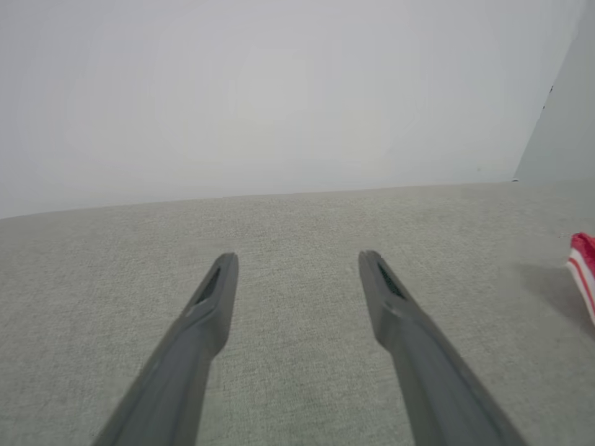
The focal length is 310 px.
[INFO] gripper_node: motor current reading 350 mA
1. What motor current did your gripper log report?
The log reported a motor current of 350 mA.
2. Which lies at a shorter distance from the camera: point column 271, row 393 or the pale wall located at column 215, row 93?
point column 271, row 393
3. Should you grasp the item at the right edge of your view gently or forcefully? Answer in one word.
Gently
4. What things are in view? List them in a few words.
Gripper fingers, grey surface, pale walls, red-and-white item
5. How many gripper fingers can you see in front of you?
I can see two gripper fingers.
6. Along the viewing direction, how far away is point column 115, row 111, in centimetres? Round it. Spell it out.
forty-six centimetres
